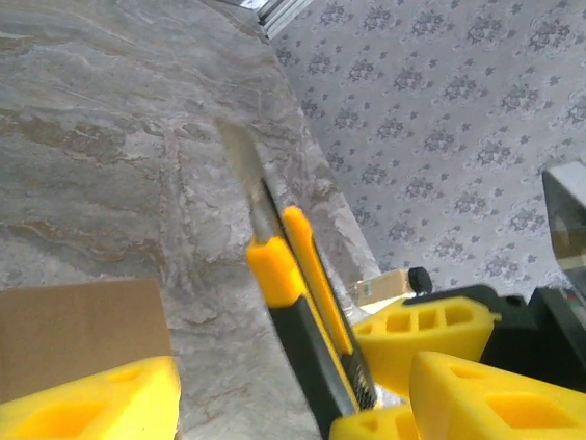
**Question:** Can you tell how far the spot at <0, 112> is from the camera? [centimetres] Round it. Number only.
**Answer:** 34

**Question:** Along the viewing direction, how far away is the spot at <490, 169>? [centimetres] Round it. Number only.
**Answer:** 64

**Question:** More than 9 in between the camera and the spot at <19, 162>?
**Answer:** Yes.

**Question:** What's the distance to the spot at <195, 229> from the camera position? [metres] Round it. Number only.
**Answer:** 0.45

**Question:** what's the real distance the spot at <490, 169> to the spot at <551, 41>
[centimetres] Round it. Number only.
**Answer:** 19

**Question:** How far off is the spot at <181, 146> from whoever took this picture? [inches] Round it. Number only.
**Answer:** 19

